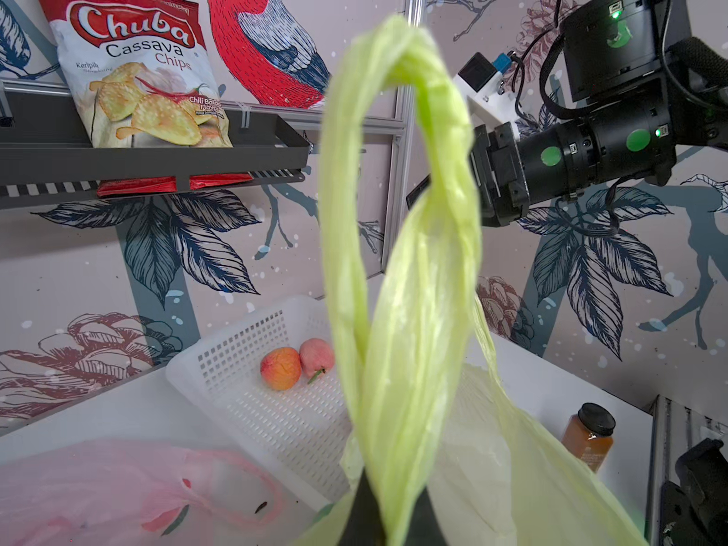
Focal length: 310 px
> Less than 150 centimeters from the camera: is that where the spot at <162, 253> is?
yes
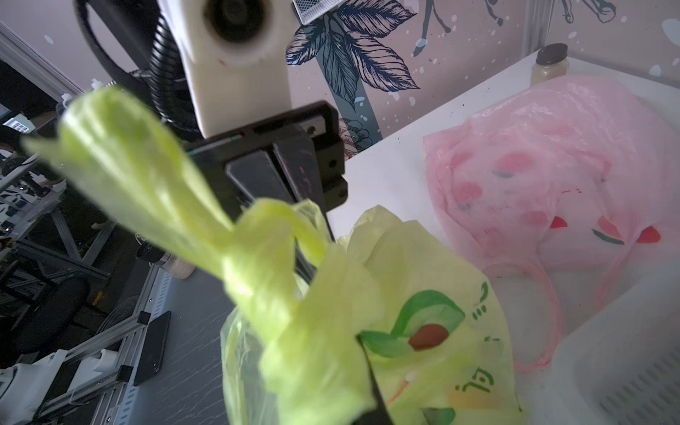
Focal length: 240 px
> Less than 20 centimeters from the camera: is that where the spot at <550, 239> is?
no
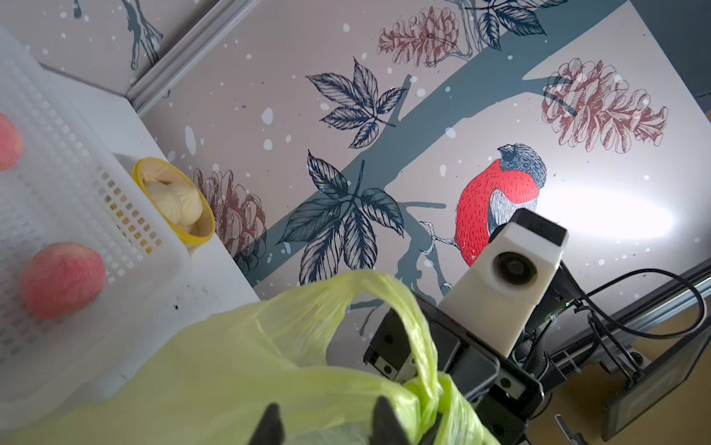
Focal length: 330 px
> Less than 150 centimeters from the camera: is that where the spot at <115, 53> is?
yes
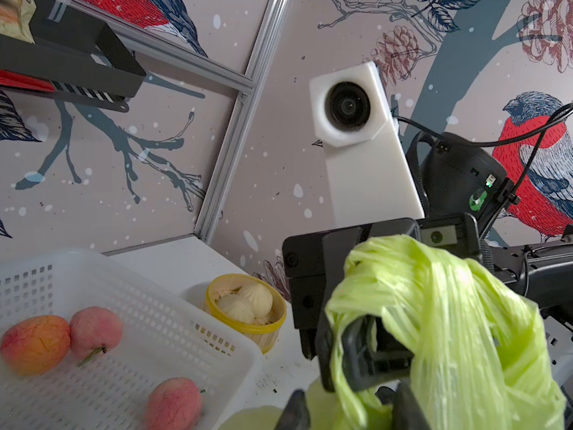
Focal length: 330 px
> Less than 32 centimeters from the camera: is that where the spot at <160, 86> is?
no
